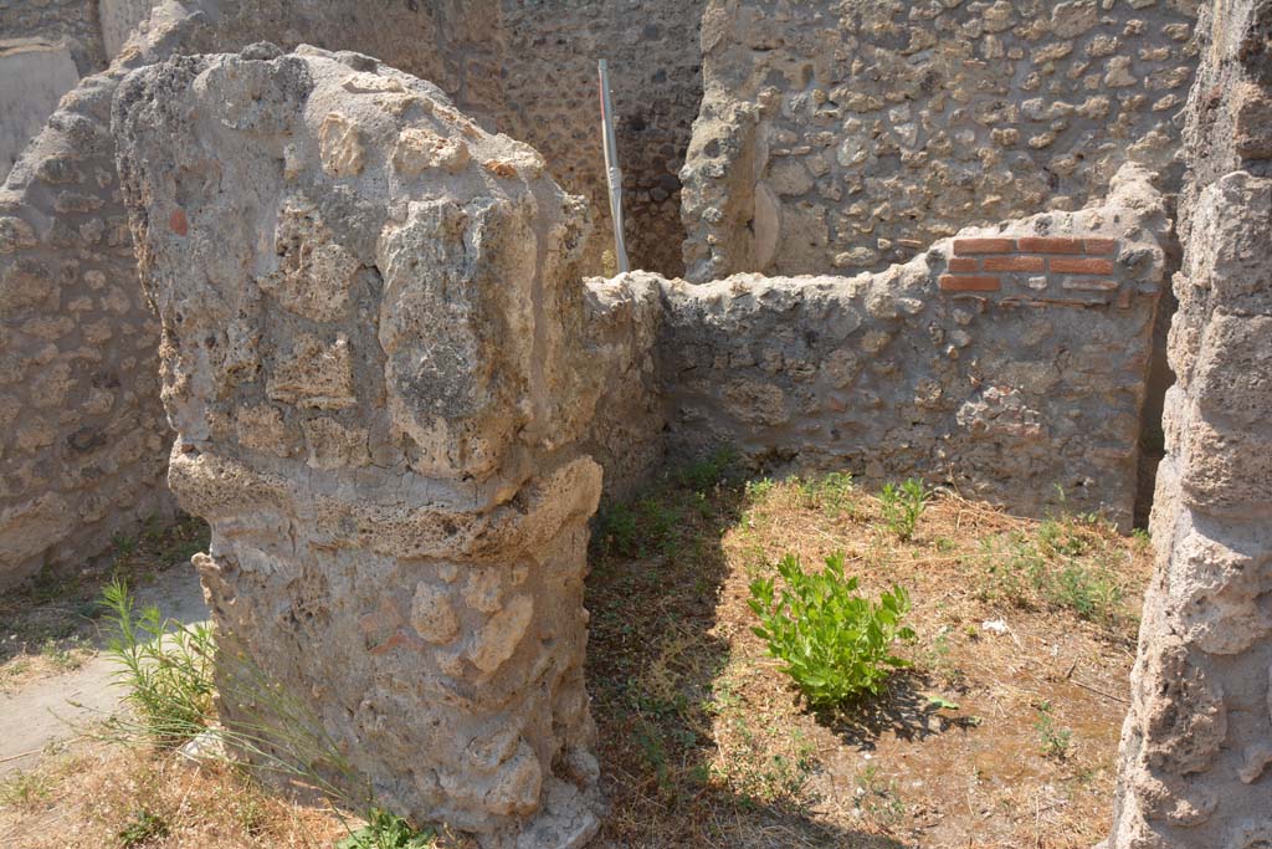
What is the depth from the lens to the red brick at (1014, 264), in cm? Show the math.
Edges: (983, 262), (1045, 264)
Actual span across the line of sight ≈ 29.4 cm
Span in pixels = √((1045 − 983)² + (264 − 262)²) = 62 px
Focal length ≈ 950 px
Distance from the camera = focal length × actual span / span in pixels = 950 × 29.4 / 62 = 450.5 cm
